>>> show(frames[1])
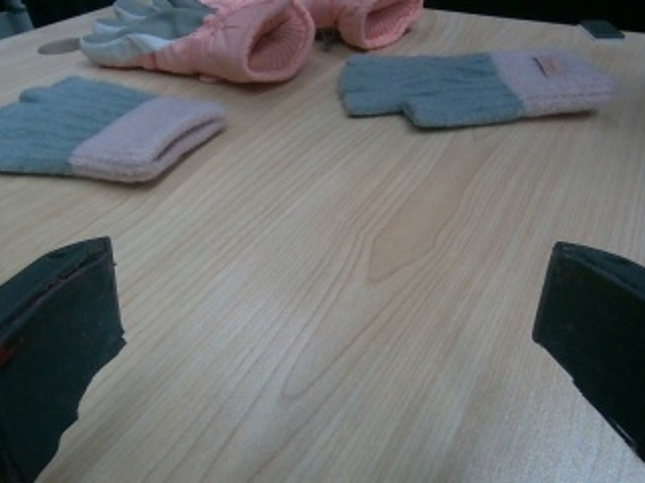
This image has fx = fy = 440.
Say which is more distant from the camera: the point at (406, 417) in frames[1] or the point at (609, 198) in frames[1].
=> The point at (609, 198) in frames[1] sits farther back.
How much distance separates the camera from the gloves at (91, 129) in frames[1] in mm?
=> The gloves at (91, 129) in frames[1] sits about 245 millimetres away.
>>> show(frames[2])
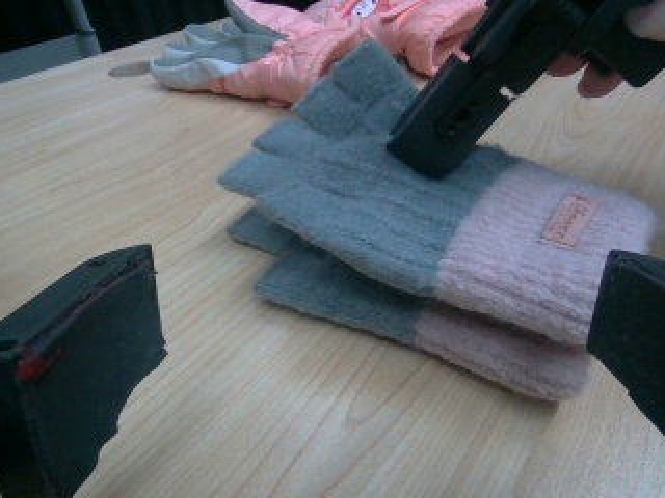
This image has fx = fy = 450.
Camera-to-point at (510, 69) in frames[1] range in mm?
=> Maybe 293 millimetres.
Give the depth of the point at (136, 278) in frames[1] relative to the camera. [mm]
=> I'd estimate 172 millimetres.
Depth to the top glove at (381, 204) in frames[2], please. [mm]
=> 162 millimetres from the camera.
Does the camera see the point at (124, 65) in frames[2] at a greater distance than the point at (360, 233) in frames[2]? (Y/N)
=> Y.
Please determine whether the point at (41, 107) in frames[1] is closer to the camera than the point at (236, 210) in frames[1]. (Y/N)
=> N.
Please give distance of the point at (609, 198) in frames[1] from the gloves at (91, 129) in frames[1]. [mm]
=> Approximately 274 millimetres.
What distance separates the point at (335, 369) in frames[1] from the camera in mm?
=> The depth is 142 millimetres.
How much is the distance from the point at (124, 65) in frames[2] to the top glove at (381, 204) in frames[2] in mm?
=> Roughly 406 millimetres in a straight line.
